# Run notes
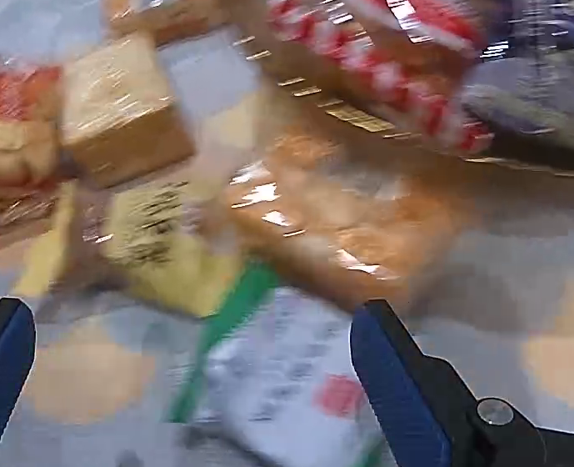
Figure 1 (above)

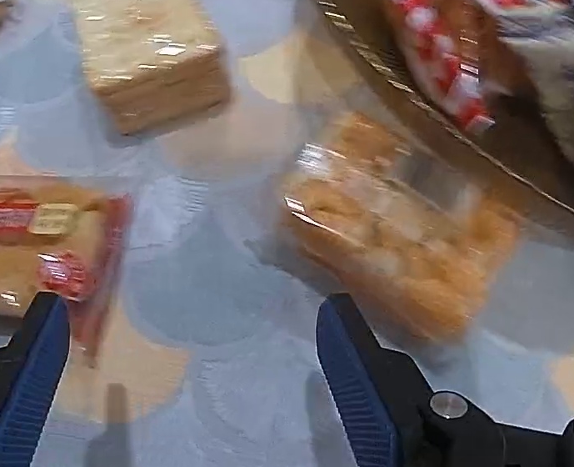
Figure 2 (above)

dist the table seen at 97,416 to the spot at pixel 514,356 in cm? 15.0
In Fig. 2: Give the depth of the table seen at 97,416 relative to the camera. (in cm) 16.5
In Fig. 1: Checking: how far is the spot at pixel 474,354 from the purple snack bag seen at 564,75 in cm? 10.1
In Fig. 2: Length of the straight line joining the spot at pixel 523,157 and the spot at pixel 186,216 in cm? 14.1
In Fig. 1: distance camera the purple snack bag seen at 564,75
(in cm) 15.7
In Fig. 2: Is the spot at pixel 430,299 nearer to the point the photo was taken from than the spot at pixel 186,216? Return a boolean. true
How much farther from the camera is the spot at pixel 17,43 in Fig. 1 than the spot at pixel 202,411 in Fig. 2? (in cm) 17.3
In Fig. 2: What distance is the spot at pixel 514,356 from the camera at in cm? 17.4
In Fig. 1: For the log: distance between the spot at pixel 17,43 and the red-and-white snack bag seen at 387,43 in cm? 29.9
